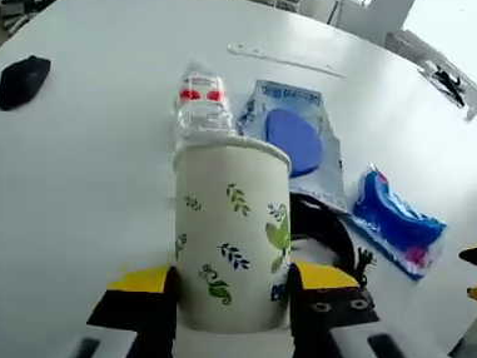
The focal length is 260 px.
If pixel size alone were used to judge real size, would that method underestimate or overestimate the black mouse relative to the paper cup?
Underestimate
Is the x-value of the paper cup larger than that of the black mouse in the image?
Yes
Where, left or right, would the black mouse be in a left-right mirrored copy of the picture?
Right
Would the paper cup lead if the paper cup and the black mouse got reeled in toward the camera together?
Yes
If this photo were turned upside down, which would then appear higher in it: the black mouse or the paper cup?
The paper cup
